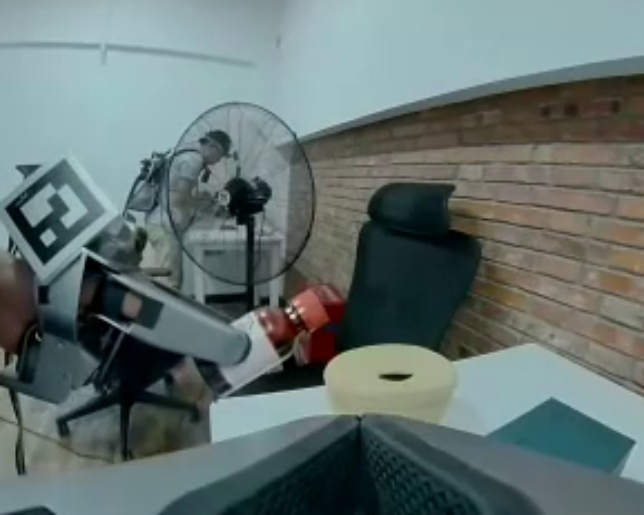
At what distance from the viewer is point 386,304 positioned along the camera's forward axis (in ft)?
3.749

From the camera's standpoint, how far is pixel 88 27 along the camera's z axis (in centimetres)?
219.5

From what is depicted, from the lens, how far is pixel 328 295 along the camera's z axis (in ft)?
6.218

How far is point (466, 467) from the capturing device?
2.81 inches

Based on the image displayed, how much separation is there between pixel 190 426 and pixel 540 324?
1.590 m

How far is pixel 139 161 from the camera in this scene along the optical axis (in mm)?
2620

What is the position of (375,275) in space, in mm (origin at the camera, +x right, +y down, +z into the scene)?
(195, 66, 1218)

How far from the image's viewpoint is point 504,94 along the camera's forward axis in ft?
2.874

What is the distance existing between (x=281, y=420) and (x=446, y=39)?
1127 mm

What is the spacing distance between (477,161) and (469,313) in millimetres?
503

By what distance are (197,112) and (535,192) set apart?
2.746 metres

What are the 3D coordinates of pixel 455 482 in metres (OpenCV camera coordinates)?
(0.030, 0.053, 0.066)

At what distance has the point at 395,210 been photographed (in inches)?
43.69

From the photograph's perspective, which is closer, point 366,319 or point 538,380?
point 538,380

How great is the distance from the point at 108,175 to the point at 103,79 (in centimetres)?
79.3

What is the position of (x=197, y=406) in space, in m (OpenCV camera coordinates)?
(-0.661, 0.775, 1.650)

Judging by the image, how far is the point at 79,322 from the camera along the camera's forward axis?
0.195 m

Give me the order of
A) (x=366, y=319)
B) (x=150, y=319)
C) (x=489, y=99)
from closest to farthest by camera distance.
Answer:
(x=150, y=319) < (x=489, y=99) < (x=366, y=319)

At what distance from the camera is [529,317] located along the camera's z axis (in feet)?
2.697

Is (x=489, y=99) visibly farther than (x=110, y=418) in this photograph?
No

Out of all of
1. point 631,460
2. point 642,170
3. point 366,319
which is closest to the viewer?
point 631,460

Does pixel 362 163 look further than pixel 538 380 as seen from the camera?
Yes

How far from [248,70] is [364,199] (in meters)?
1.940
